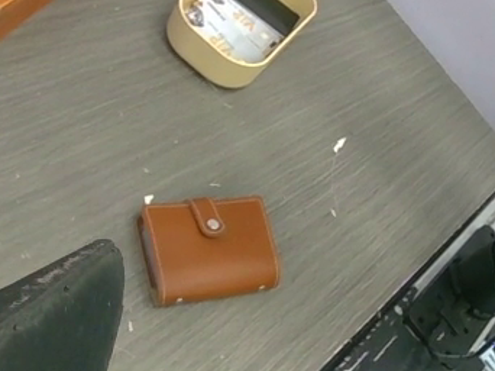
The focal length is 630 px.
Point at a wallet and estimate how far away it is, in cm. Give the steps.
Pixel: (204, 235)
Edges: (144, 256), (272, 240)
Apparent size = √((272 − 144)² + (256 − 240)²) = 129 px
Real size ≈ 10.4 cm
Distance = focal length × real size / apparent size = 630 × 10.4 / 129 = 50.8 cm
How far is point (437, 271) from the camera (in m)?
0.643
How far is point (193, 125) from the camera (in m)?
0.562
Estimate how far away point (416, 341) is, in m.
0.578
